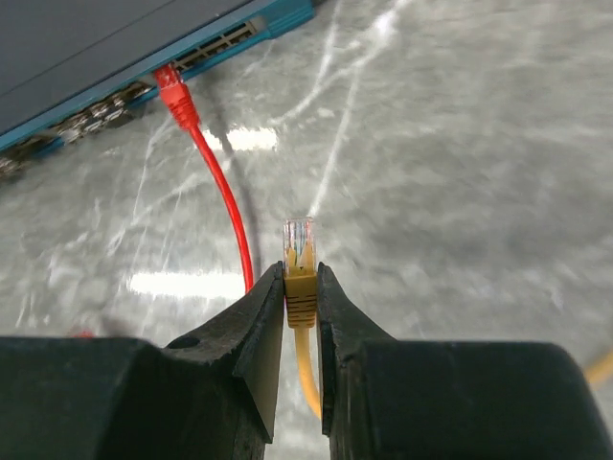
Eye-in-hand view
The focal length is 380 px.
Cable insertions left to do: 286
Guess how far the spot at pixel [319, 268] is from the lens. (Unit: mm) Answer: 137 millimetres
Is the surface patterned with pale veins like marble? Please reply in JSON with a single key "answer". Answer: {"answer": "yes"}
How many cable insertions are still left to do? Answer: 286 cable insertions
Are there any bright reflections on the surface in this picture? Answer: Yes, the shiny surface shows several bright reflections of light.
Calculate the distance from the yellow plug at [300, 257] to the point at [172, 91]. (Unit: mm) Answer: 117 millimetres
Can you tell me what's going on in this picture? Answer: A black gripper holds the plug of a yellow cable above a grey marbled surface, near a dark and blue device with a red cable plugged into it.
